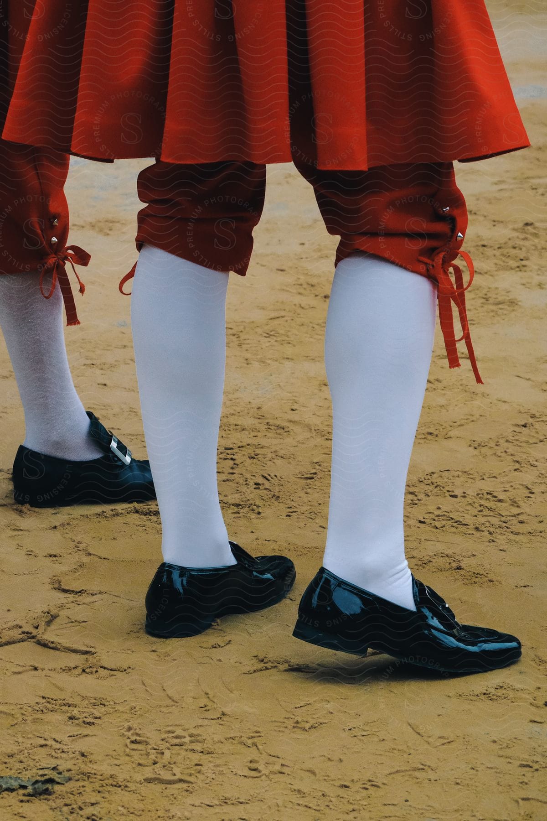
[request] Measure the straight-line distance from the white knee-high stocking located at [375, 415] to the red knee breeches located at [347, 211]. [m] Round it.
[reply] Approximately 0.2m.
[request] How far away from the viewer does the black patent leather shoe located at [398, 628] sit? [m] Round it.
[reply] Approximately 1.6m.
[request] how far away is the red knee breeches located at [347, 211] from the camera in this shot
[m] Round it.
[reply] Approximately 1.5m.
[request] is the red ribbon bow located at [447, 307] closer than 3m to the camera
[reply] Yes.
